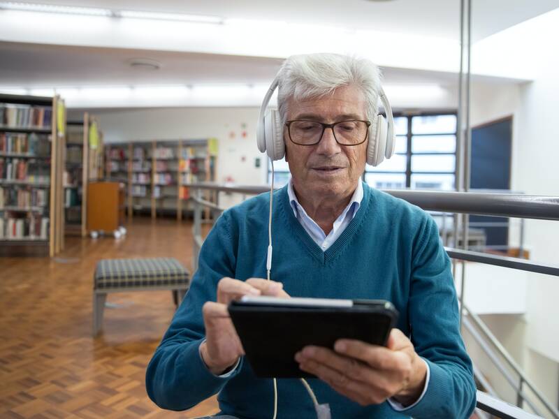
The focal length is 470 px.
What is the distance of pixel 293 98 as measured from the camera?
3.32ft

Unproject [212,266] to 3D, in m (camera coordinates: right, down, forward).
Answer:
(-0.14, 0.12, 0.99)

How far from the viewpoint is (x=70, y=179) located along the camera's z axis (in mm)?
8352

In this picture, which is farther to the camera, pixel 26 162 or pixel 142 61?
pixel 142 61

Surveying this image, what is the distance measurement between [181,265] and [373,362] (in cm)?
287

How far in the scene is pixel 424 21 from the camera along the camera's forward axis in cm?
588

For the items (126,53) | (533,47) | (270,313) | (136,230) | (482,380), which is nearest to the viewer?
(270,313)

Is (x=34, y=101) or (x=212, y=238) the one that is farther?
(x=34, y=101)

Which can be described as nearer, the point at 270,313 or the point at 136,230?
the point at 270,313

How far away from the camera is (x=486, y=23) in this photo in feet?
18.4

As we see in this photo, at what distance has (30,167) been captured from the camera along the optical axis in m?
6.26

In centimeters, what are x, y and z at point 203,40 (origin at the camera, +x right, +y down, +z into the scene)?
(-102, -228, 636)

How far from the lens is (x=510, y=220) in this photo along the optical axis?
270 inches

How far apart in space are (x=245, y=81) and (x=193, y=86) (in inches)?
55.6

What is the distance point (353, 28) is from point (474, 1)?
180 centimetres

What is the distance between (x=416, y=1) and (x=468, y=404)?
5174 mm

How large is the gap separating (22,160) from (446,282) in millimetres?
6606

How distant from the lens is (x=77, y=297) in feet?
13.4

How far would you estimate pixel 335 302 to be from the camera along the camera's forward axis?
0.58 m

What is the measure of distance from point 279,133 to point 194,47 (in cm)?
577

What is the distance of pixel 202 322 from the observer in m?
0.94

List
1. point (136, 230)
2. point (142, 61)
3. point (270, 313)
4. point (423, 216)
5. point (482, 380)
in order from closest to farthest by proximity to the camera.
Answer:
point (270, 313), point (423, 216), point (482, 380), point (142, 61), point (136, 230)

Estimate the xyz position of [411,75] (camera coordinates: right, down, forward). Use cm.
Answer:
(216, -220, 768)
